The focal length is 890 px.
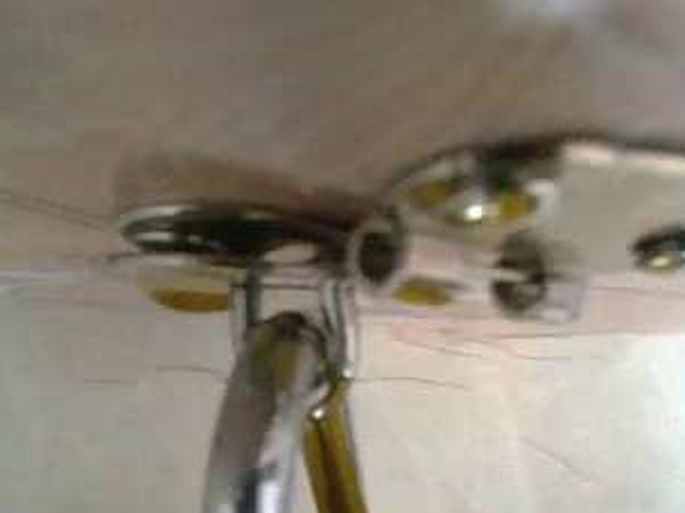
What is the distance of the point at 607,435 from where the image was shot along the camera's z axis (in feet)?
0.613

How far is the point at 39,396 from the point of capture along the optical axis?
0.098 meters

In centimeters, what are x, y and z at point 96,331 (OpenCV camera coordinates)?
(-2.9, 0.9, 10.4)

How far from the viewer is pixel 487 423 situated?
0.157m

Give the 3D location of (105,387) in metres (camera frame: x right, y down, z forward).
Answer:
(-0.028, 0.015, 0.104)

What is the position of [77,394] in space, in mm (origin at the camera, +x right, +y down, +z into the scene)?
(-30, 16, 101)

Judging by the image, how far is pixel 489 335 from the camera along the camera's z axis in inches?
6.29

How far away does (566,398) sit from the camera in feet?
0.580

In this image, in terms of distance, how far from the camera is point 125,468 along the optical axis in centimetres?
10.5

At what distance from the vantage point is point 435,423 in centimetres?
14.7

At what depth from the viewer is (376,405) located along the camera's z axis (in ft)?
0.448

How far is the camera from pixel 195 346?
0.114 m
